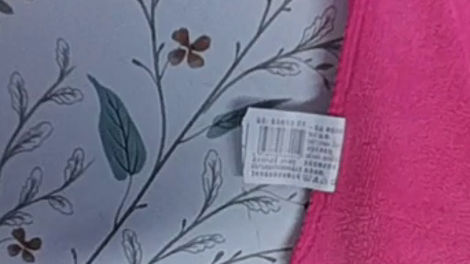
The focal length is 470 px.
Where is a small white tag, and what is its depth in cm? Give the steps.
Pixel: (289, 149)
Edge pixels: (243, 144), (339, 155)
Size in pixels = sqrt((339 - 243)^2 + (155 - 144)^2) = 97 px
True size ≈ 3.3 cm
Depth = focal length * true size / size in pixels = 470 * 3.3 / 97 = 16.0 cm
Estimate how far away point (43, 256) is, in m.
0.144
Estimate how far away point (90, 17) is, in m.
0.146
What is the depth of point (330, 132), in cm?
15.8
